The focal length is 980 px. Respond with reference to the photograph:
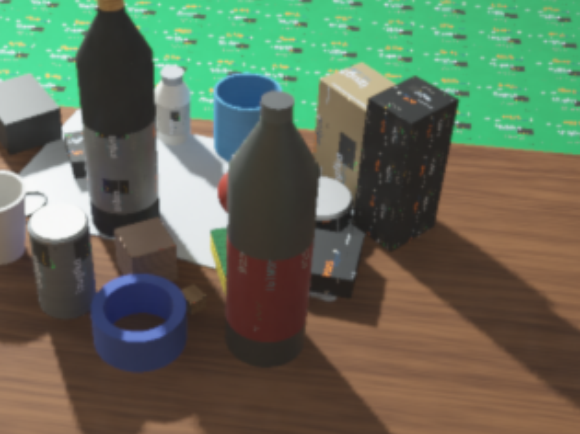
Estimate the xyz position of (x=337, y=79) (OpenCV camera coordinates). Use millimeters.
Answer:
(58, -168, 1219)

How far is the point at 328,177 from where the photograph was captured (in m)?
1.283

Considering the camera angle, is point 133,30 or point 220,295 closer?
point 133,30

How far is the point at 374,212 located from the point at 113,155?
321mm

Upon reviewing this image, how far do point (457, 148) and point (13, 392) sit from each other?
0.701 meters

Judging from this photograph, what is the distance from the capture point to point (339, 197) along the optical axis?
1228 millimetres

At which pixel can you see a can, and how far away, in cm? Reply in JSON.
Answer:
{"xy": [63, 260], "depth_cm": 103.1}

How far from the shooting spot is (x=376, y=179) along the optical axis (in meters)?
1.171

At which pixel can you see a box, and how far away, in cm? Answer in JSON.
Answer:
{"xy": [336, 263], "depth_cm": 114.2}

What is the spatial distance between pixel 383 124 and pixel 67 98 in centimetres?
181.1

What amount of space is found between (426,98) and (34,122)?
53.0 centimetres

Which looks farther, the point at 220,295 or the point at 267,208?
the point at 220,295

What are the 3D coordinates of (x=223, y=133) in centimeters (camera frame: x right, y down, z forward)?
(-8.8, -11.1, 130.9)

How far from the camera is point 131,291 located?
1084 millimetres

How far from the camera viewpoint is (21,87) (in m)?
1.358

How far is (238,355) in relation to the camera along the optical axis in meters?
1.059

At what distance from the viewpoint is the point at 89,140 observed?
112.1cm

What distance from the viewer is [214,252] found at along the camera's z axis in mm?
1162

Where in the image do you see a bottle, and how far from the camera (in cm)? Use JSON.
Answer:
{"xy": [174, 107], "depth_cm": 131.8}
